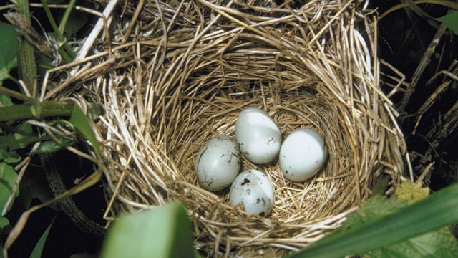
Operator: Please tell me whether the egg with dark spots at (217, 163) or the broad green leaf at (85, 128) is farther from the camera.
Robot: The egg with dark spots
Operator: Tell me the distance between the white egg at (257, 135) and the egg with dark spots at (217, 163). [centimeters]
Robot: 2 cm
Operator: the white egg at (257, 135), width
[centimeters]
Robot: 2 cm
